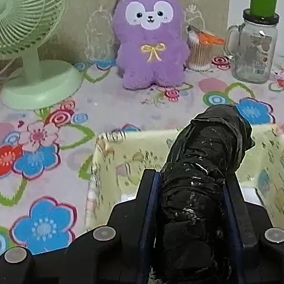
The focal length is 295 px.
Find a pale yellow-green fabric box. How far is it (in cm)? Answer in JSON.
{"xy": [131, 151], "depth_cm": 29.6}
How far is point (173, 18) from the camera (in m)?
0.547
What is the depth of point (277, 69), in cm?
65.3
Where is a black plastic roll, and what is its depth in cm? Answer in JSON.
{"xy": [203, 199], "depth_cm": 9.5}
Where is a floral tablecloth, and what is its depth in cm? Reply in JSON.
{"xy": [31, 165], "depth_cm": 36.9}
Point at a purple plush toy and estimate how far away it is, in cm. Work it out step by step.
Pixel: (150, 34)
Edge pixels: (116, 36), (182, 30)
Apparent span = √((182 - 116)² + (36 - 30)²) = 66 px
Real span ≈ 12.7 cm
Depth = focal length · real span / apparent span = 295 · 12.7 / 66 = 56.8 cm
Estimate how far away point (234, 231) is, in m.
0.082
